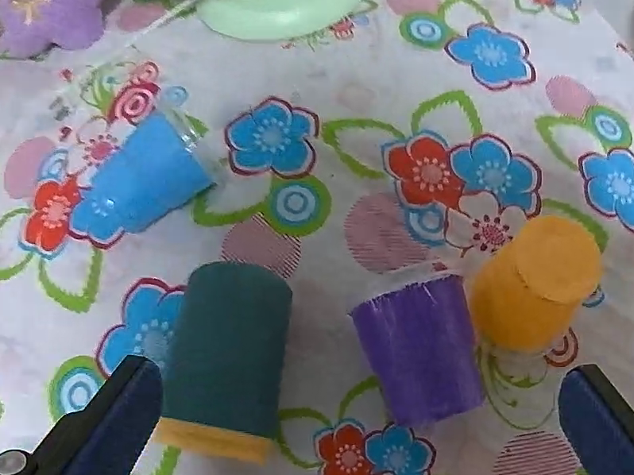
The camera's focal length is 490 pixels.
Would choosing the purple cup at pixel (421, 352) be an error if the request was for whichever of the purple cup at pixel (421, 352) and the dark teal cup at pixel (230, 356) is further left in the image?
Yes

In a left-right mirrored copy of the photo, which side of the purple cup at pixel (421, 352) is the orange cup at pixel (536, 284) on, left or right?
Left

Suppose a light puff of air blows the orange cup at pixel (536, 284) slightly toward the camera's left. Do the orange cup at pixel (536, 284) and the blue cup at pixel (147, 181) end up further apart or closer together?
Closer together

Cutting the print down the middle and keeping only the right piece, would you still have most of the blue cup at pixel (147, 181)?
No

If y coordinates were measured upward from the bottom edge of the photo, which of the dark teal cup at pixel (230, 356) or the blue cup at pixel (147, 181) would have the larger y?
The blue cup

